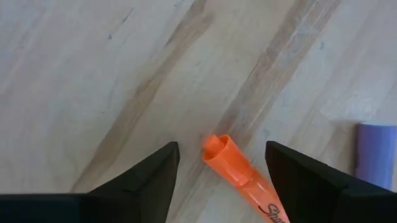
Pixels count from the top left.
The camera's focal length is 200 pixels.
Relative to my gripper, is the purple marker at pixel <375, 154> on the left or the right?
Right, judging by the image.
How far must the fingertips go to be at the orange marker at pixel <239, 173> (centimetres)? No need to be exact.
That's about 2 cm.
